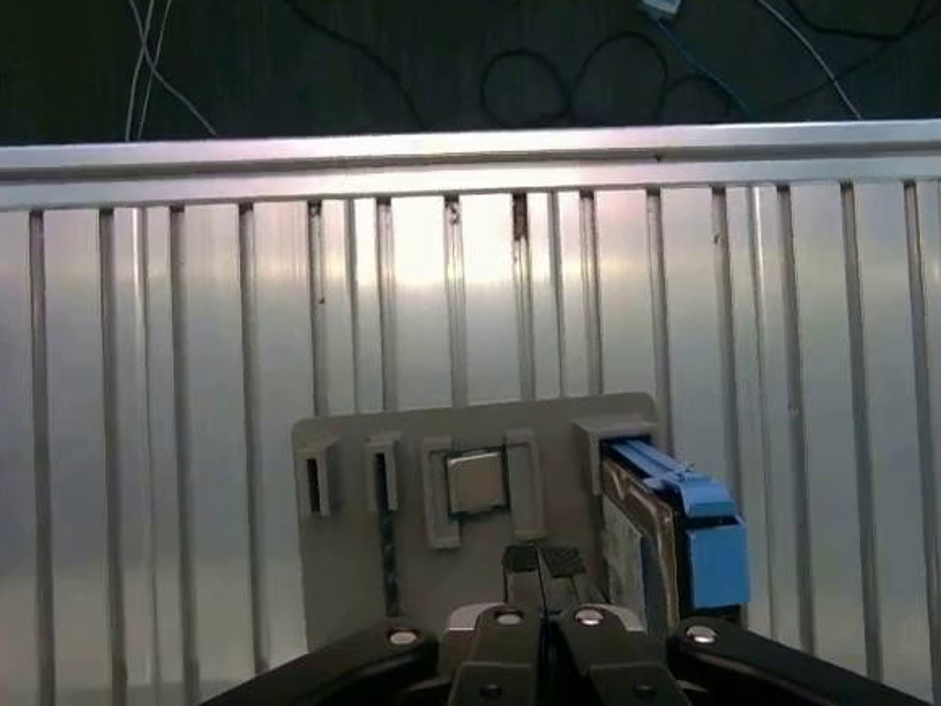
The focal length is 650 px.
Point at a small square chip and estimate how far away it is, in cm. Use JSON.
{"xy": [472, 484], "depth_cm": 35.4}
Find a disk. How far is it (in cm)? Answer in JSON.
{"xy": [674, 529], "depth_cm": 22.0}
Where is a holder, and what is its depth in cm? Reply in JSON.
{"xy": [354, 575], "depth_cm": 35.8}
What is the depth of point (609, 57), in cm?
124.7
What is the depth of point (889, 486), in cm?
38.2
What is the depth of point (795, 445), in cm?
38.3
